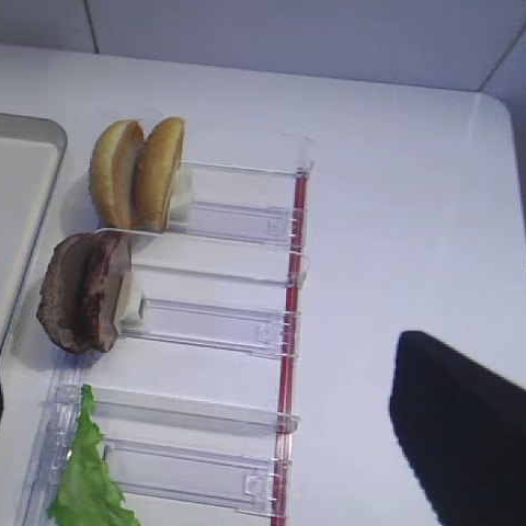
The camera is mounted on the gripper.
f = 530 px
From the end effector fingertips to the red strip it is thirty-two centimetres.
